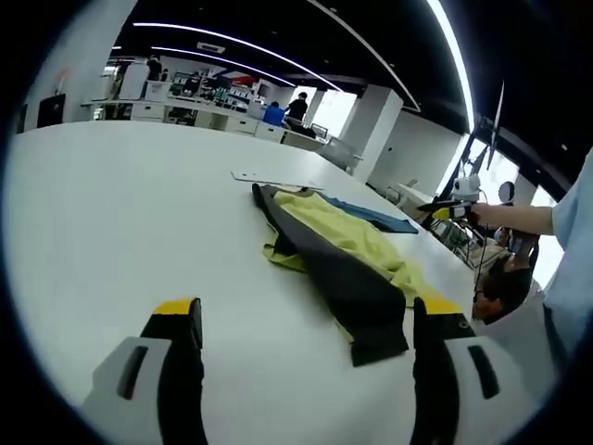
Figure out whether the spot at pixel <274, 112> or the spot at pixel <150, 201> is nearer the camera.
spot at pixel <150, 201>

Figure out whether the spot at pixel <143, 192> or the spot at pixel <377, 288> is nearer the camera.
spot at pixel <377, 288>

Figure out whether the spot at pixel <442, 90> or the spot at pixel <163, 192> is nearer the camera.
spot at pixel <163, 192>

How far away does the spot at pixel <150, 139> sit from the point where this was shot? Give it in inches. Digits only.
18.2

Compute the norm of the vector from the spot at pixel <274, 112> to the spot at pixel <442, 90>. Give it in inches. Digits only.
124.6

